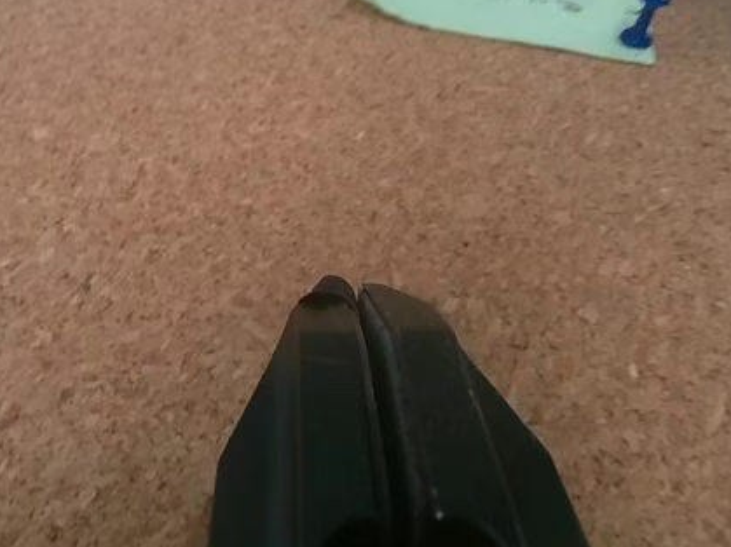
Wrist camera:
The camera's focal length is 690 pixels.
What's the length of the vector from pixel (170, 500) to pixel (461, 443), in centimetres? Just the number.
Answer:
4.3
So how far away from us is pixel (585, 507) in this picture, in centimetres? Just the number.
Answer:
9.4
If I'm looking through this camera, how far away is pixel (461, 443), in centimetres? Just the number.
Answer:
6.6
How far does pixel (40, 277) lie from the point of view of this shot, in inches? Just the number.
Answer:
4.3
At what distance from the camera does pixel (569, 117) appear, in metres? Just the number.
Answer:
0.151
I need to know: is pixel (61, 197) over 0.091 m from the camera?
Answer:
Yes.
